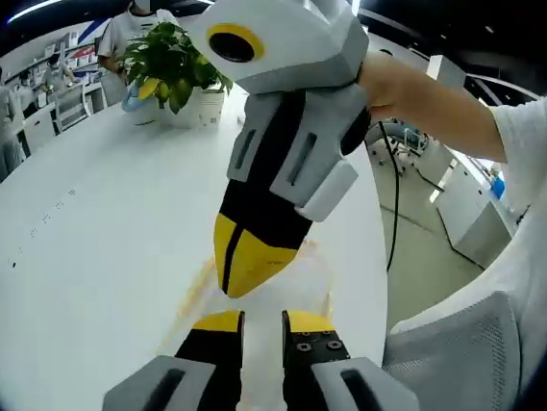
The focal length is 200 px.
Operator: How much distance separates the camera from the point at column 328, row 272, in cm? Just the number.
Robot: 26.0
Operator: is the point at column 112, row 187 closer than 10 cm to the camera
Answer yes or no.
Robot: no
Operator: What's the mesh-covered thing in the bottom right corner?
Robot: It looks like the grey mesh back of a chair.
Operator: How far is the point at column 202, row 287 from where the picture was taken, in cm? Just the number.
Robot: 21.3
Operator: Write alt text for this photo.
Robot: A person's arm reaches over a white table with a grey, black and yellow gripper device, while another gripper's jaws show at the bottom.
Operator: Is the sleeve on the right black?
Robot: No, it's white.
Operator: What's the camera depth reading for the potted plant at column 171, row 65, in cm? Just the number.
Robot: 36.6
